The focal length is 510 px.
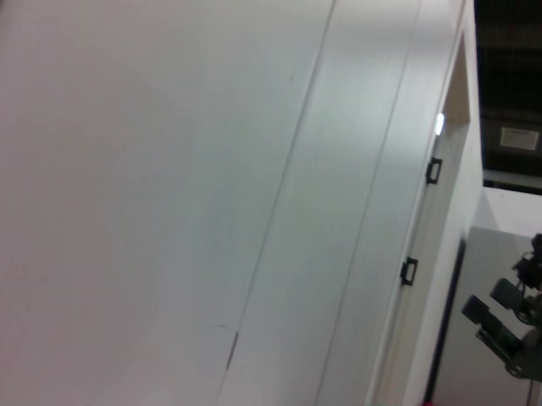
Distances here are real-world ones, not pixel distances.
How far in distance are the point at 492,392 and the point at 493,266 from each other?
0.40 meters

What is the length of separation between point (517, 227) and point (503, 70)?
5.822 ft

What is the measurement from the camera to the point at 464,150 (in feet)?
4.13

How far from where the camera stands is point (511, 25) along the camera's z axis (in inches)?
112.27

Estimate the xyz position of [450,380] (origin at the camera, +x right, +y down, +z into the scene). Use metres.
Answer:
(0.579, 0.548, 1.628)

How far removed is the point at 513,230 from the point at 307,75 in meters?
1.53

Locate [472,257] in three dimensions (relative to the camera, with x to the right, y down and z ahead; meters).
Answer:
(0.691, 0.175, 1.733)

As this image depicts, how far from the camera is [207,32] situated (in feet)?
1.12

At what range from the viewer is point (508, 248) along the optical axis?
1.71 meters

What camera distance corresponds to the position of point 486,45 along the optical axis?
303.5 centimetres

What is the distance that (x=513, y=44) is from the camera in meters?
2.96

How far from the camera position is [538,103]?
10.803 feet

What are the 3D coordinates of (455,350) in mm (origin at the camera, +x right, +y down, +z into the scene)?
(602, 463, 1652)

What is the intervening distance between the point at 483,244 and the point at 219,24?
160.0cm

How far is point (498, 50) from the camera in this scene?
303.8 cm

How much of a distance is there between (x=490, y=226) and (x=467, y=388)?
548mm

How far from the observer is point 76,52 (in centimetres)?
26.2
